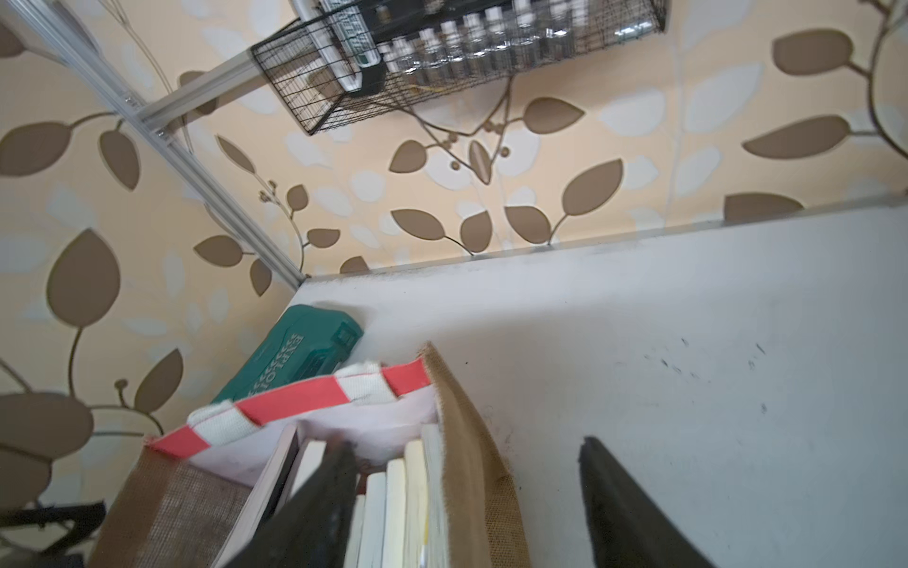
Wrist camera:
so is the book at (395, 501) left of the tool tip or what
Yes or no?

Yes

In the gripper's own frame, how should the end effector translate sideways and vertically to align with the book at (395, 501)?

Left: 4.7 centimeters, down: 13.9 centimeters

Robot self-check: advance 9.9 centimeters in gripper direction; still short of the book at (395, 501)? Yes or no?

No

